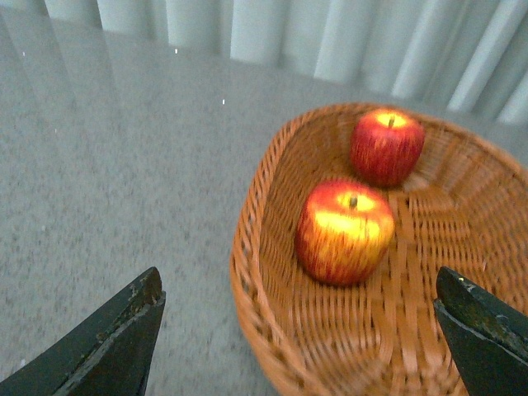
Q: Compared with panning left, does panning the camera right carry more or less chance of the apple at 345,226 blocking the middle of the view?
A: more
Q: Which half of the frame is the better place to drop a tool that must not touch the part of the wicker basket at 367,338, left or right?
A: left
